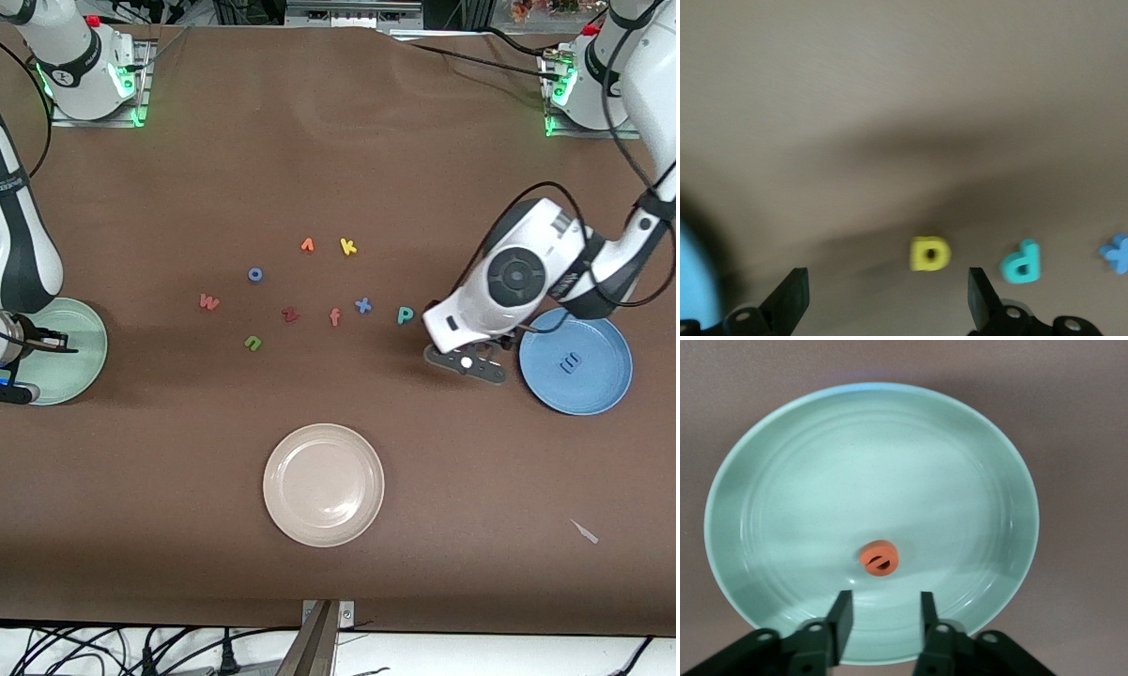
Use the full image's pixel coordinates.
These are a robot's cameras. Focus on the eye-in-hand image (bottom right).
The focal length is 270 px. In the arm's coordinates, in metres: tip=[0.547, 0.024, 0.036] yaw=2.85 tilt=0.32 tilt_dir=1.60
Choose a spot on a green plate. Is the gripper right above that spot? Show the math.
Green plate: pixel (821, 473)
Spot straight below the gripper: (885, 576)
Offset right in the image ≈ -0.035 m
Offset up in the image ≈ 0.075 m
Image right, in the arm's axes = (cos(yaw), sin(yaw)) = (cos(2.85), sin(2.85)) = (-0.958, 0.287)
Image up, in the arm's axes = (-sin(yaw), cos(yaw)) = (-0.287, -0.958)
Move = offset right × image right + offset up × image up = -0.035 × (-0.958, 0.287) + 0.075 × (-0.287, -0.958) = (0.012, -0.082) m
Goal = tip + move = (0.547, 0.024) + (0.012, -0.082) = (0.559, -0.058) m
Length of the move = √(0.012² + (-0.082)²) = 0.083 m
Lined up (within 0.02 m)? 0.083 ≥ 0.02, so no
